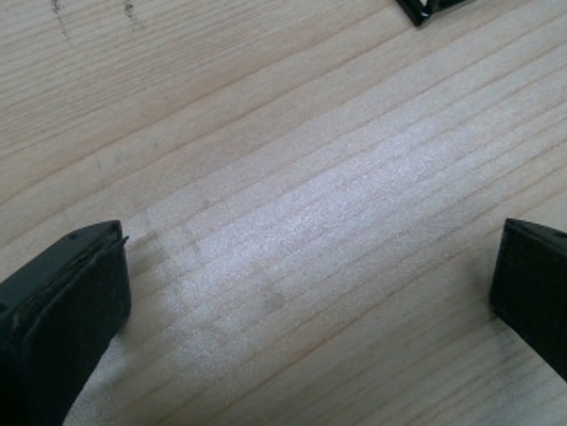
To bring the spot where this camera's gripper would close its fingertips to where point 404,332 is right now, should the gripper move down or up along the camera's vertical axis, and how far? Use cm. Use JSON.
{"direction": "down", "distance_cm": 2.3}

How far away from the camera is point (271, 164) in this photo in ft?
0.358

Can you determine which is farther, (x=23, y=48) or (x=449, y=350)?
(x=23, y=48)

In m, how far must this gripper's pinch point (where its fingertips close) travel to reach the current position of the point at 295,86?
0.046

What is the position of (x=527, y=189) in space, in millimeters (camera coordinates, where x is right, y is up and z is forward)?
(68, 7, 109)

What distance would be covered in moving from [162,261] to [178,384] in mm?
31

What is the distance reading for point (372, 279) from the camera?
0.331ft

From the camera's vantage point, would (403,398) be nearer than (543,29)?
Yes

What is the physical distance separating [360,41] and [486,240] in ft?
0.229

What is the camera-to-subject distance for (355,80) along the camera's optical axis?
11.7 centimetres

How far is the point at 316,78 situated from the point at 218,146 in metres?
0.036

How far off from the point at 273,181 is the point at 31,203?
0.224ft

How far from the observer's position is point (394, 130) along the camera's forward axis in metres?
0.113

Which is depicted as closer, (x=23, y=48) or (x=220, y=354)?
(x=220, y=354)

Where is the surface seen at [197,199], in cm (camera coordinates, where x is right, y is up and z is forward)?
(-2.4, 0.4, 10.6)

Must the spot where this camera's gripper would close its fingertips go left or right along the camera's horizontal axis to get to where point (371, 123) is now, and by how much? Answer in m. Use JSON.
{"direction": "right", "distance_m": 0.020}

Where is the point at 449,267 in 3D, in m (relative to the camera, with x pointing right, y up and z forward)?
(0.043, -0.014, 0.102)

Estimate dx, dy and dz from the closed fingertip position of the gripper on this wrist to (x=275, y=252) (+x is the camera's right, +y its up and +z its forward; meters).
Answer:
(-0.008, -0.003, -0.011)

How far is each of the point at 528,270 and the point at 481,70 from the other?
70 mm

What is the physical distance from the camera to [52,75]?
115 millimetres

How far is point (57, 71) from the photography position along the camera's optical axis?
0.116 m

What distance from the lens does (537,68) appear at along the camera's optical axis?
11.9cm

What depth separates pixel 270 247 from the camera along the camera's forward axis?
10.3 centimetres

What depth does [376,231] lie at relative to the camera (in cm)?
10.5

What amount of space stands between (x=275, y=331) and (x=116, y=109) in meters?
0.079
